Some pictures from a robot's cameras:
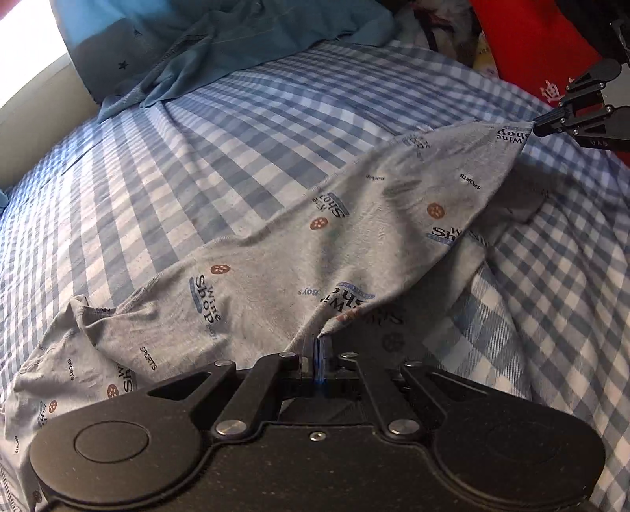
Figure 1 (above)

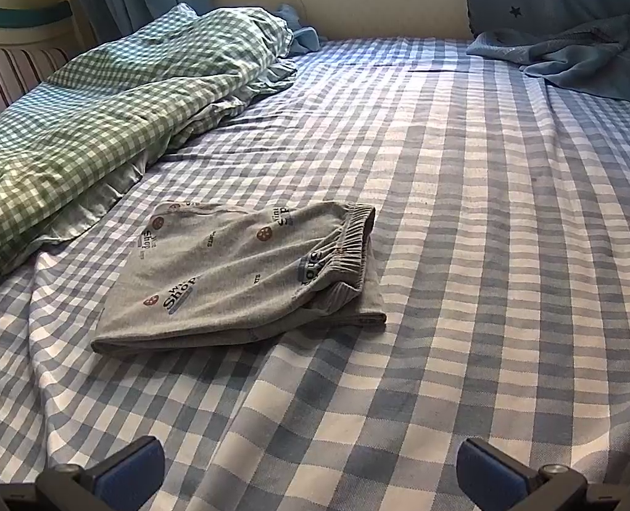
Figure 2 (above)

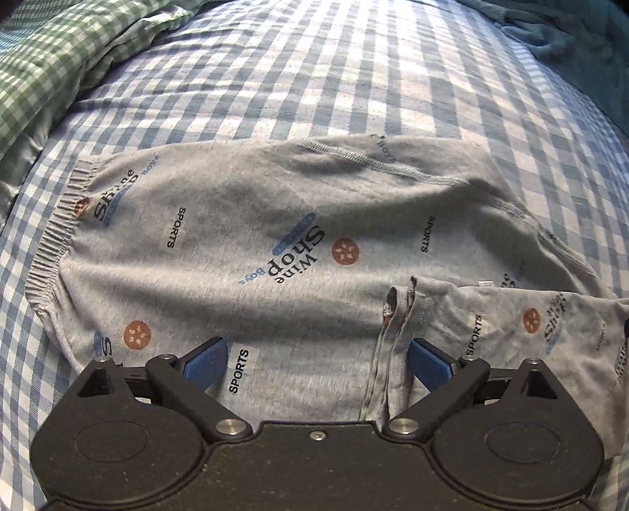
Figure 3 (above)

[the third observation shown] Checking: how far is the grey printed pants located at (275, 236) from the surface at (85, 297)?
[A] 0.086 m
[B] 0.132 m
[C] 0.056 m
[B]
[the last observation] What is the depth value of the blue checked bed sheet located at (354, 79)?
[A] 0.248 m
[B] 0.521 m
[A]
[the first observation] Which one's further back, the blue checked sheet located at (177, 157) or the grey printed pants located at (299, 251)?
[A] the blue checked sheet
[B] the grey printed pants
[A]
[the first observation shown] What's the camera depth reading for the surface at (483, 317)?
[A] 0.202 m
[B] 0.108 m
[A]
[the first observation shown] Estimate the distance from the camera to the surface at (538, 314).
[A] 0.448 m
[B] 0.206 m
[B]
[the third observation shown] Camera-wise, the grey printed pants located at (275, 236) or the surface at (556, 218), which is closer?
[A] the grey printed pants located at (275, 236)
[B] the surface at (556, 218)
[A]
